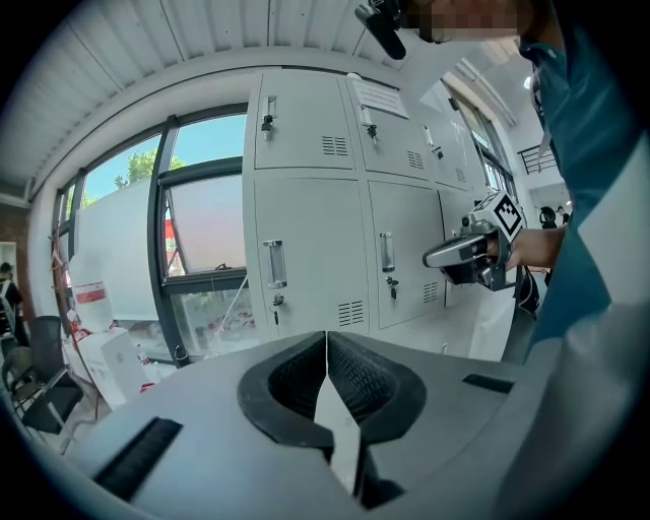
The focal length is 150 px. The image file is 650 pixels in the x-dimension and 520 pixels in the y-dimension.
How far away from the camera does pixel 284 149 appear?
0.342 meters

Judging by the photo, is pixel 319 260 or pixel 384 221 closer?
pixel 319 260

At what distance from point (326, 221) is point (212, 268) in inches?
44.33

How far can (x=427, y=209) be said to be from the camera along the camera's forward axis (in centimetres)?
44.9

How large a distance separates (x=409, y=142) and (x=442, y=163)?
0.589ft

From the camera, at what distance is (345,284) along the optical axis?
0.385 metres

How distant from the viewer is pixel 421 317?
17.80 inches

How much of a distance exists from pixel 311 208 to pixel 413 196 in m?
0.337

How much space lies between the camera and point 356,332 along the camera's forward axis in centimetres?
39.5

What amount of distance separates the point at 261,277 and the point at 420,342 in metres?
0.567

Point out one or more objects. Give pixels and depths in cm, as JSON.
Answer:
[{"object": "recessed chrome handle", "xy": [276, 264], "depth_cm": 34.4}]

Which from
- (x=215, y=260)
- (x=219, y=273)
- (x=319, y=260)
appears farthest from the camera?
(x=215, y=260)

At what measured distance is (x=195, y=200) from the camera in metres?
0.975

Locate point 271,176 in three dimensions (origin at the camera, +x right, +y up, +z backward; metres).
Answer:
(-0.130, 0.199, -0.337)

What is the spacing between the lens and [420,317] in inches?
17.76

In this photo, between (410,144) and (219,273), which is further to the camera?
(219,273)

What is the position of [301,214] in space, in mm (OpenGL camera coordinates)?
(-57, 103, -356)

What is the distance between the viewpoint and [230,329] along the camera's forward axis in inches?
41.66
